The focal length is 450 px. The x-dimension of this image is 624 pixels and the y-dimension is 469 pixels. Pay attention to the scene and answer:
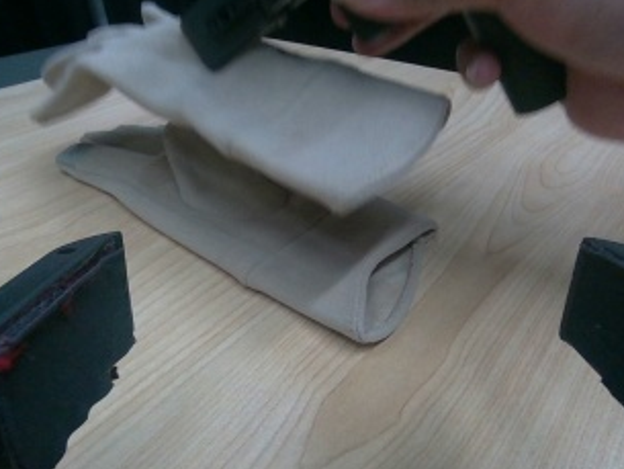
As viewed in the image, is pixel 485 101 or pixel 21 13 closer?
pixel 485 101

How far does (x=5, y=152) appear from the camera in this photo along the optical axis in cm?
31.2

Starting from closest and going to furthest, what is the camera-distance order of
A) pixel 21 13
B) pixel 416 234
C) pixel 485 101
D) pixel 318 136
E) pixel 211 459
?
pixel 211 459 → pixel 318 136 → pixel 416 234 → pixel 485 101 → pixel 21 13

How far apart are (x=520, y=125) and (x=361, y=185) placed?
0.219 metres

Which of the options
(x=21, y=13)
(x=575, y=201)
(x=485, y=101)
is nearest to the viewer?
(x=575, y=201)

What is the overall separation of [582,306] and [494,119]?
0.911 feet

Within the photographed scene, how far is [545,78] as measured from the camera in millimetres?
156

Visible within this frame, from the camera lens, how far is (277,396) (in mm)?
149

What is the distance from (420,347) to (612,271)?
9.5cm

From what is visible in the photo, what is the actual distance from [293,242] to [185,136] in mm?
106

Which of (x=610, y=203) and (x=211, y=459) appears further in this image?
(x=610, y=203)

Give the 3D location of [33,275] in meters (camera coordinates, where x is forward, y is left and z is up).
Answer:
(0.072, 0.046, -0.007)

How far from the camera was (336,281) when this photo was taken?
0.192 meters

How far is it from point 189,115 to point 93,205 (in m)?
0.101

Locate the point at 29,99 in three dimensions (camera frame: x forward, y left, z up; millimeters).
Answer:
(406, 262, 125)

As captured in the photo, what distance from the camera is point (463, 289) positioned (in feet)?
0.615

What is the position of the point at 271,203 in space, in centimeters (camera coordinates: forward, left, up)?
(23.9, 2.2, 1.6)

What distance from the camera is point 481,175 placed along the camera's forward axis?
0.870 ft

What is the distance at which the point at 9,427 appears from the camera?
0.058 m

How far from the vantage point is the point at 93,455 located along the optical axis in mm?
132

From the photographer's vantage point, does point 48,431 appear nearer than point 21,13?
Yes

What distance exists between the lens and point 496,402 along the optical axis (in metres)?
0.145

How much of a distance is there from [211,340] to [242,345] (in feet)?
0.040
